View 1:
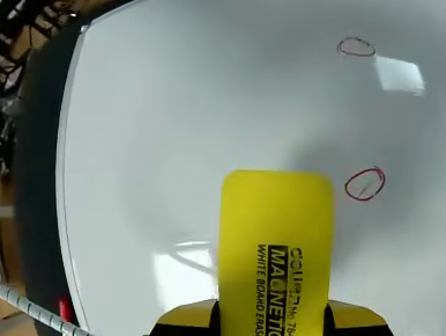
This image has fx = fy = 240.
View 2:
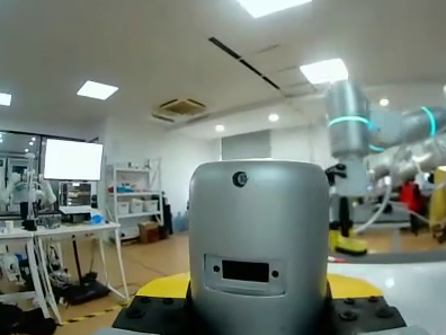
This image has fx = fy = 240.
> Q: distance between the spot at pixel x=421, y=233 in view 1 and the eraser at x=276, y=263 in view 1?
7.4 inches
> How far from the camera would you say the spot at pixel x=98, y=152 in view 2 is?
84.4 inches
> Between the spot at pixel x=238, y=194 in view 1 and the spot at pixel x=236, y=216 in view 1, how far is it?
0.4 inches
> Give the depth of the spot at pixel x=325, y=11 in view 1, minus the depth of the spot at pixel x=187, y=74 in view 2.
-118.5 inches
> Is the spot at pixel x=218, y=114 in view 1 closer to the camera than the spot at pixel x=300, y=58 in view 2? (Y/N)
Y
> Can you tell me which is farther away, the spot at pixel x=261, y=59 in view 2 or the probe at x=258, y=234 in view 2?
the spot at pixel x=261, y=59 in view 2
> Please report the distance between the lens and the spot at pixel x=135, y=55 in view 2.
102.5 inches
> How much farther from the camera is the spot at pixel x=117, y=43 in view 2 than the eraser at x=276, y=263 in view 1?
86.3 inches
